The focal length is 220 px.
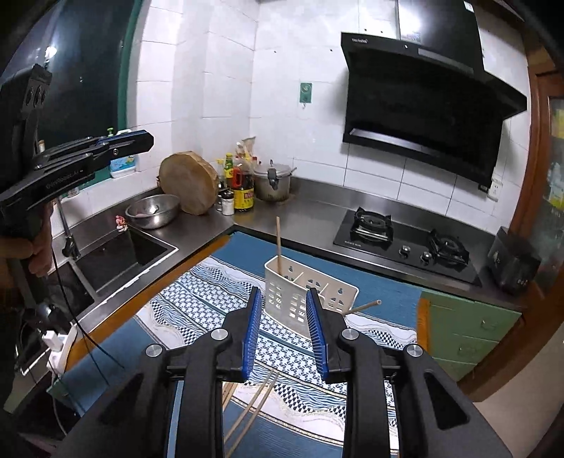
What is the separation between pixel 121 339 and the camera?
1.255 ft

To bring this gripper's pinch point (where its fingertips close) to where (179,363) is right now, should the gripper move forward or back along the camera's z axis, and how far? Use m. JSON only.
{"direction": "back", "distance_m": 0.065}

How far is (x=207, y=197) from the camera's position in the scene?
93.7 centimetres

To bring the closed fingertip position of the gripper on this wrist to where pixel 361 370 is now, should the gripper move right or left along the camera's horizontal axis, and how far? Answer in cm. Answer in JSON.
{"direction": "right", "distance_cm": 2.6}

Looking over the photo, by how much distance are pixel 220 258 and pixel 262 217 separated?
400 mm

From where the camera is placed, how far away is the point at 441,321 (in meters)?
0.72

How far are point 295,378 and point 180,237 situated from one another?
71.2cm

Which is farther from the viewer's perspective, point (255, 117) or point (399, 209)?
point (255, 117)

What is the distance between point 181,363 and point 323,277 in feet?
1.32

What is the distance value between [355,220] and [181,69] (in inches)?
49.30

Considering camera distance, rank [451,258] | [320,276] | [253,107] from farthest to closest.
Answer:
[253,107]
[451,258]
[320,276]

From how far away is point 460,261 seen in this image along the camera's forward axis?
773 mm

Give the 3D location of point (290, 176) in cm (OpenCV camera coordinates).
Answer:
(6.2, -39.4, 130.2)

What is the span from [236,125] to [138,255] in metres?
0.92

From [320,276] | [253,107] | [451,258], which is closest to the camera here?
[320,276]

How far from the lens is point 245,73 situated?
1035 mm

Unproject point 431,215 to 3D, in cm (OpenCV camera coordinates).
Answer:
(86.1, -14.1, 101.9)

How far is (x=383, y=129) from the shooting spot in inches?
36.34

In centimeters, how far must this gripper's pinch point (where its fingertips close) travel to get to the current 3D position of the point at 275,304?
36.7

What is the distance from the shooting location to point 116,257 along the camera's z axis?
2.629 feet

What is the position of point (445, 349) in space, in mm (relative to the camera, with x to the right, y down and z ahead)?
(845, 562, 768)

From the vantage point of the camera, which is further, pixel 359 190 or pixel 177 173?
pixel 359 190

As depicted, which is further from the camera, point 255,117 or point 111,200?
point 255,117

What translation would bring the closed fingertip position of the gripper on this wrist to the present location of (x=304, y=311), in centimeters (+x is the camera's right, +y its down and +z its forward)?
(4.6, 11.2, 30.1)

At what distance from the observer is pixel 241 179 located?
1.02m

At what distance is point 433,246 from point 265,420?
1023mm

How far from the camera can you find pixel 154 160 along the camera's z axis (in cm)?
99.4
